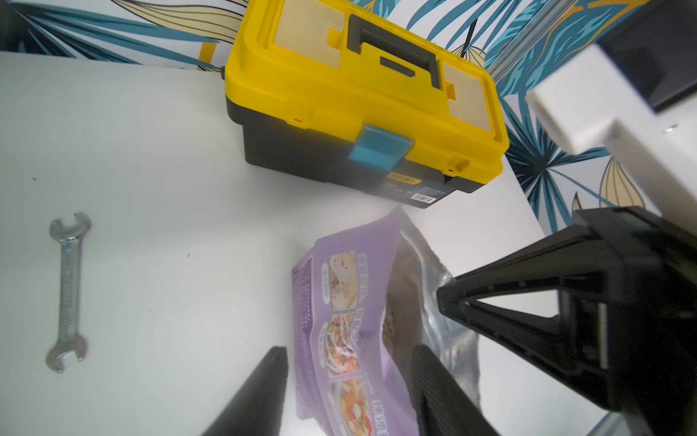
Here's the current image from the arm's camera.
Query: What horizontal-and-vertical displacement aligns the gripper with the boxy plastic toolbox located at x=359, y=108, in cm? Return JSON. Use signs: + is right and up.
Result: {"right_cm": 1.2, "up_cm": 6.7}
Query: Estimate the straight-line distance from the gripper tips to the steel wrench. Give it in cm. Return JSON.
Result: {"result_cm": 35.1}
